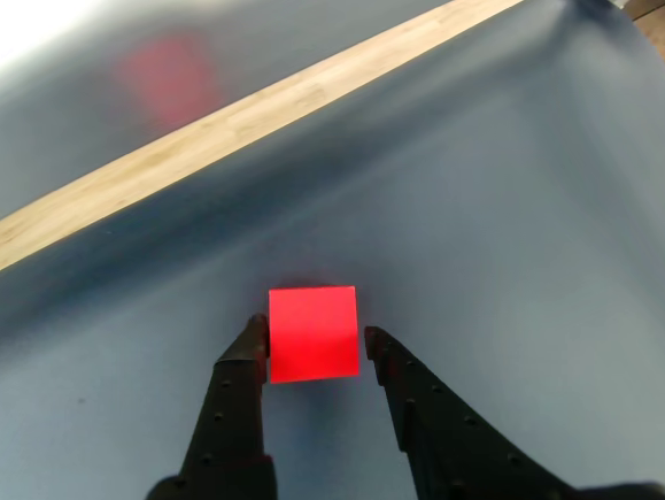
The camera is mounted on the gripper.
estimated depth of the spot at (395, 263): 155 millimetres.
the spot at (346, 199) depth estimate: 154 millimetres.
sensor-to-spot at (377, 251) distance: 154 millimetres.
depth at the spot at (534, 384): 156 millimetres.
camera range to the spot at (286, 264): 147 millimetres.
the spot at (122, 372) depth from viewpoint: 131 millimetres.
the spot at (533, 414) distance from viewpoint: 153 millimetres.
